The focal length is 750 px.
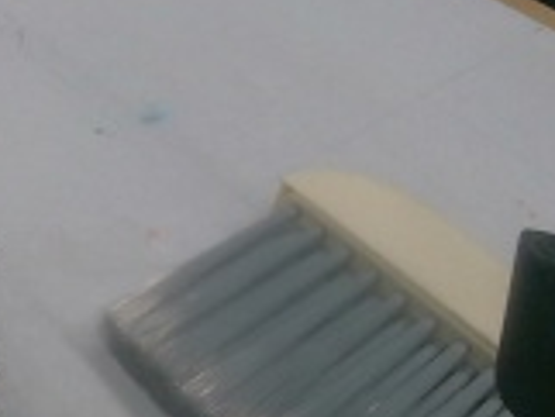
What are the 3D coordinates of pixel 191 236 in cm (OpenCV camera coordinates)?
(-2.6, 0.8, 21.7)

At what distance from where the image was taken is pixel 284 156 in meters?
0.27

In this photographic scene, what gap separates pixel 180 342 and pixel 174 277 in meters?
0.02

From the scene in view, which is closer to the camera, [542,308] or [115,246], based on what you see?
[542,308]

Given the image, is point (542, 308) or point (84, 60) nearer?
point (542, 308)

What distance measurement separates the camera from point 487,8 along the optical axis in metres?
0.44

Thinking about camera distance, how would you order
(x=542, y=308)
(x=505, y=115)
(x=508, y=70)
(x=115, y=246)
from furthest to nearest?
(x=508, y=70) > (x=505, y=115) > (x=115, y=246) > (x=542, y=308)

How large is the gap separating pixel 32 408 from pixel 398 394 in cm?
8.3

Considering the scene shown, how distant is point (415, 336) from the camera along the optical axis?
0.620 ft

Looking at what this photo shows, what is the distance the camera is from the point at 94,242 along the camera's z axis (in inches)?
8.00

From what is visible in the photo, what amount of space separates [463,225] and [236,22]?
13.7 centimetres

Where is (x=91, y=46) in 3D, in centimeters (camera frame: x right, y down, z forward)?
(-7.1, -6.1, 28.1)

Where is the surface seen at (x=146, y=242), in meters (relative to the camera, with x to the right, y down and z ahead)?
(-0.038, 0.010, 0.210)

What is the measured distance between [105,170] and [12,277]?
5.4 cm

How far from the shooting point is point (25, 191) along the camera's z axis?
210mm

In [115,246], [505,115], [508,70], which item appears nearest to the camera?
[115,246]

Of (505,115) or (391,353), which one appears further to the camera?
(505,115)

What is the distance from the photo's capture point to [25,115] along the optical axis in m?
0.24

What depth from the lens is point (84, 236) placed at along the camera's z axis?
20.4cm

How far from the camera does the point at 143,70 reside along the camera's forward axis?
28.0 cm

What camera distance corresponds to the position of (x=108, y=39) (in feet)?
0.94

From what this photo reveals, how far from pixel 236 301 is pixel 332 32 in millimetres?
202

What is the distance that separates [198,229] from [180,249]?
0.038 ft
